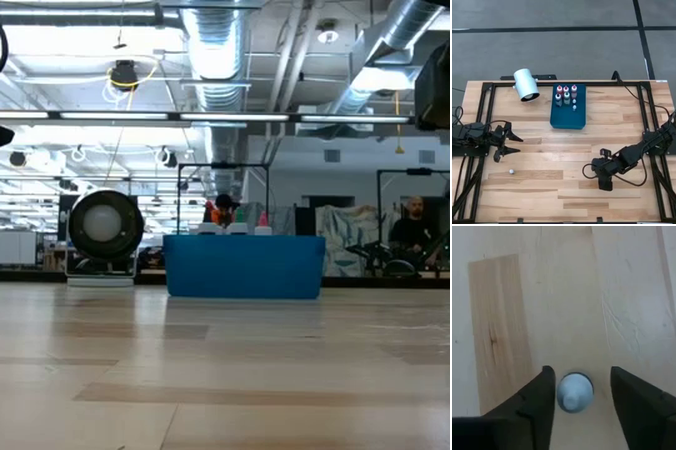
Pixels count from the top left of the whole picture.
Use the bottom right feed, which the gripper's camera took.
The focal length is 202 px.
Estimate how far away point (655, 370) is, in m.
0.123
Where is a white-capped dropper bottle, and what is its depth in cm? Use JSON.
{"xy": [575, 393], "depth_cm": 8.5}
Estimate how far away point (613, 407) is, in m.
0.125
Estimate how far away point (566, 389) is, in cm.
8.7
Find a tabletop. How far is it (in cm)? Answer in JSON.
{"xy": [644, 301], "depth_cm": 12.7}
